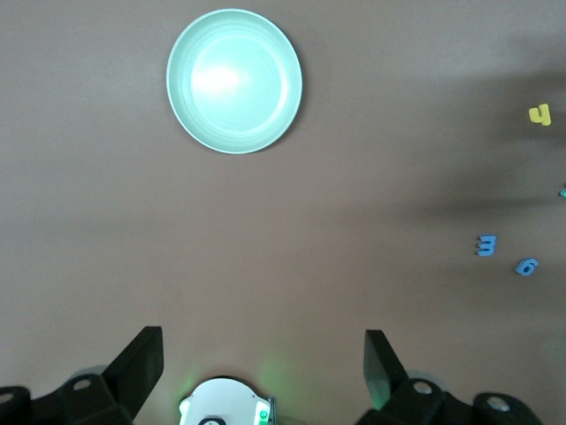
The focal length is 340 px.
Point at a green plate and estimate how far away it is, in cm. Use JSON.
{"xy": [235, 79], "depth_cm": 51.8}
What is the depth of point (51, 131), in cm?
55.6
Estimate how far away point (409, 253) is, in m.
0.604
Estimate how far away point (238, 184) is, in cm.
57.4
